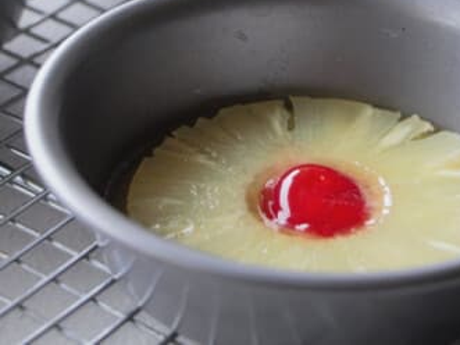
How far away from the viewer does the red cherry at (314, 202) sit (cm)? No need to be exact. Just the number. 44
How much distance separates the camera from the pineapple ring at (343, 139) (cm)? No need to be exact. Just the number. 47
